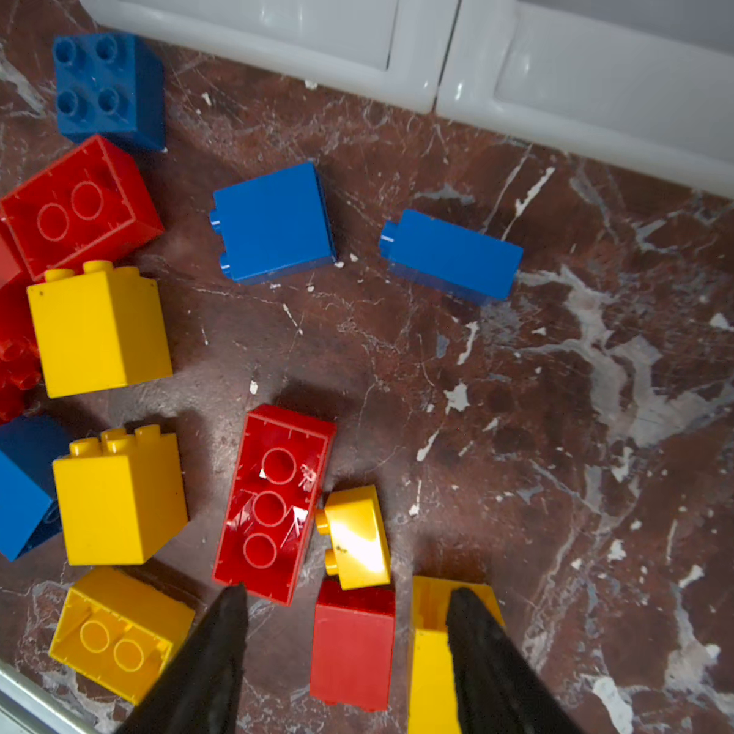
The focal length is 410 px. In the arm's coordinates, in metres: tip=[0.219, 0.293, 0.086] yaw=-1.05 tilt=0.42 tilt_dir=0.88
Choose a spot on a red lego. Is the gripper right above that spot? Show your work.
Red lego: at (285, 449)
Going straight down, the gripper lands at: (363, 496)
Gap right in the picture: about -0.028 m
Gap up in the picture: about 0.018 m
Picture right, in the arm's axes = (cos(yaw), sin(yaw)) = (cos(-1.05), sin(-1.05)) = (0.498, -0.867)
Picture up, in the arm's axes = (-sin(yaw), cos(yaw)) = (0.867, 0.498)
Move = gap right * picture right + gap up * picture up = -0.028 * (0.498, -0.867) + 0.018 * (0.867, 0.498) = (0.002, 0.033) m
Target = tip + move = (0.219, 0.293) + (0.002, 0.033) = (0.221, 0.326) m
Distance to move = sqrt(0.002^2 + 0.033^2) = 0.033 m
Lined up (within 0.02 m)? 0.033 >= 0.02, so no
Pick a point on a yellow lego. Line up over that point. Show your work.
Yellow lego: at (93, 312)
Going straight down, the gripper lands at: (363, 496)
Gap right in the picture: about -0.095 m
Gap up in the picture: about 0.065 m
Picture right, in the arm's axes = (cos(yaw), sin(yaw)) = (cos(-1.05), sin(-1.05)) = (0.498, -0.867)
Picture up, in the arm's axes = (-sin(yaw), cos(yaw)) = (0.867, 0.498)
Move = gap right * picture right + gap up * picture up = -0.095 * (0.498, -0.867) + 0.065 * (0.867, 0.498) = (0.009, 0.115) m
Target = tip + move = (0.219, 0.293) + (0.009, 0.115) = (0.228, 0.408) m
Distance to move = sqrt(0.009^2 + 0.115^2) = 0.115 m
Lined up before moving (within 0.02 m)? 0.115 >= 0.02, so no
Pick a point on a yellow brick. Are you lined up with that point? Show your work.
Yellow brick: at (118, 480)
Going straight down, the gripper lands at: (363, 496)
Gap right in the picture: about -0.089 m
Gap up in the picture: about 0.008 m
Picture right, in the arm's axes = (cos(yaw), sin(yaw)) = (cos(-1.05), sin(-1.05)) = (0.498, -0.867)
Picture up, in the arm's axes = (-sin(yaw), cos(yaw)) = (0.867, 0.498)
Move = gap right * picture right + gap up * picture up = -0.089 * (0.498, -0.867) + 0.008 * (0.867, 0.498) = (-0.037, 0.081) m
Target = tip + move = (0.219, 0.293) + (-0.037, 0.081) = (0.182, 0.374) m
Distance to move = sqrt((-0.037)^2 + 0.081^2) = 0.089 m
Lined up (within 0.02 m)? 0.089 >= 0.02, so no
